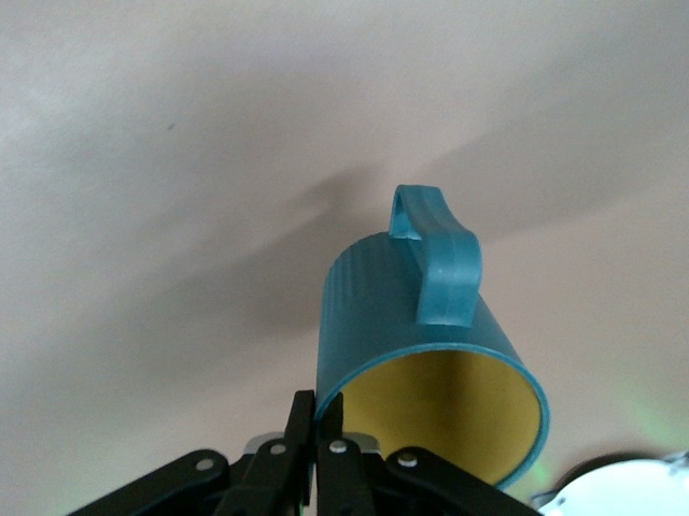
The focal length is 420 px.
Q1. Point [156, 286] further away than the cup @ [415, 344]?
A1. Yes

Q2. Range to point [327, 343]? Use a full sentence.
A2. The distance between the lens and point [327, 343] is 15.7 cm.

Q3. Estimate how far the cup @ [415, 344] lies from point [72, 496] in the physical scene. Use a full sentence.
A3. Between point [72, 496] and the cup @ [415, 344], the distance is 53.5 cm.

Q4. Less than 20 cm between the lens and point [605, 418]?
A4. No

